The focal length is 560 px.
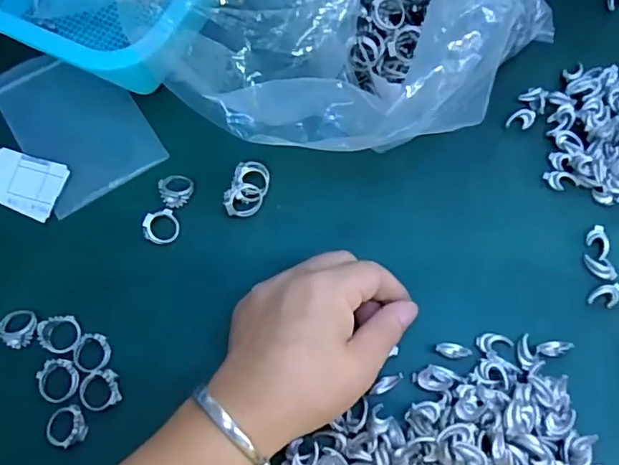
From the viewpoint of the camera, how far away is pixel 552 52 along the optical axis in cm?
39.2

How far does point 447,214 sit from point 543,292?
0.239 ft

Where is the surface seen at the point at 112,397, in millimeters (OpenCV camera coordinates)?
(-111, 93, 314)

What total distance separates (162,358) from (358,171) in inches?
6.57

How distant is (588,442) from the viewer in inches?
11.59

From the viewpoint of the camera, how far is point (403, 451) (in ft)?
0.951

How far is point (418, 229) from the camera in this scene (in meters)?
0.347

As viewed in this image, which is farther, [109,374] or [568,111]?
[568,111]

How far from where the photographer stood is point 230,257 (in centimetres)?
34.2

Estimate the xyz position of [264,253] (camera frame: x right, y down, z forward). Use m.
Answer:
(-0.028, 0.013, 0.346)

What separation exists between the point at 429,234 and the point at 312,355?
0.125 m

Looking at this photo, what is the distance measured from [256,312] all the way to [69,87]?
0.226m

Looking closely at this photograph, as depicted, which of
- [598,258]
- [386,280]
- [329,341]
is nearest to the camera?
[329,341]

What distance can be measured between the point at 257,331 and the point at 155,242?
108 mm

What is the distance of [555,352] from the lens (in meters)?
0.314

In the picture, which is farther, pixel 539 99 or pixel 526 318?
pixel 539 99

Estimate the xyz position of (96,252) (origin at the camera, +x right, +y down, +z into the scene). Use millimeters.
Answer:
(-133, 12, 347)

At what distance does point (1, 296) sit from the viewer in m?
0.336

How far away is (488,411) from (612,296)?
0.108m

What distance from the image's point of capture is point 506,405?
0.945ft

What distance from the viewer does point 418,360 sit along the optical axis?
0.317 m

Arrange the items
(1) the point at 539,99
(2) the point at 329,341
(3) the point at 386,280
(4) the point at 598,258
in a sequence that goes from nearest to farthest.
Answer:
1. (2) the point at 329,341
2. (3) the point at 386,280
3. (4) the point at 598,258
4. (1) the point at 539,99
